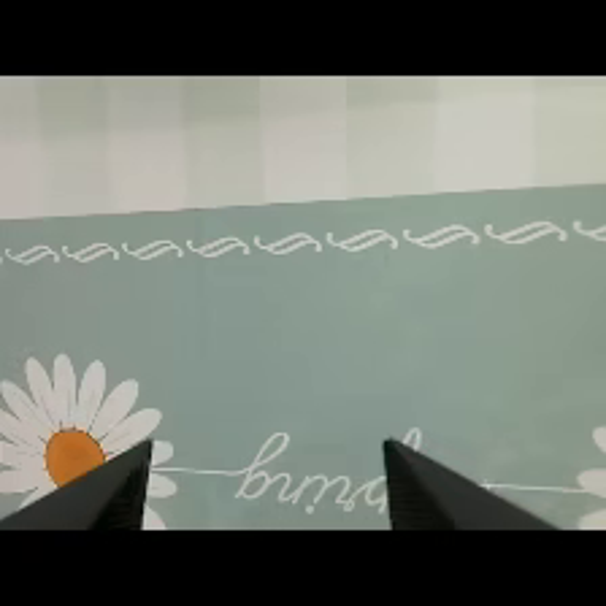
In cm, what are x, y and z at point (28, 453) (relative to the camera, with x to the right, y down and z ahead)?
(-13.5, 6.7, 35.8)

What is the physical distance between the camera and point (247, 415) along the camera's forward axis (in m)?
0.32

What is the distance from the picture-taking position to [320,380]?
11.95 inches

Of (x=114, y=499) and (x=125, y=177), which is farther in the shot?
(x=125, y=177)

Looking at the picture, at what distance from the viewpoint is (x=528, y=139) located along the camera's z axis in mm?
262

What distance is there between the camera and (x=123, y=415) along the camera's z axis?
338 millimetres

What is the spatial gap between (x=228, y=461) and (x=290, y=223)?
0.13 m

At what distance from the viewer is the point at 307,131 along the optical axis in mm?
288

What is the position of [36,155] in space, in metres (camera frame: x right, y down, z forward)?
(-0.120, -0.097, 0.330)

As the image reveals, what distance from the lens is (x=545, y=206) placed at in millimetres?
264

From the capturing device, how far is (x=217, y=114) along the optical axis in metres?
0.30

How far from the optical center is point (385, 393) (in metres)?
0.30

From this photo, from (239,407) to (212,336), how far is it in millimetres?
39

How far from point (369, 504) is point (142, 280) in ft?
0.53

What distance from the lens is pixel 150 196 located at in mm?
315

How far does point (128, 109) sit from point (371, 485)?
0.22 metres

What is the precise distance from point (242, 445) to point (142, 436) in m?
0.06

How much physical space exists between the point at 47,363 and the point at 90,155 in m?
0.12

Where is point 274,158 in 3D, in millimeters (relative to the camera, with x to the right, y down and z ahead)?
(5, -85, 294)
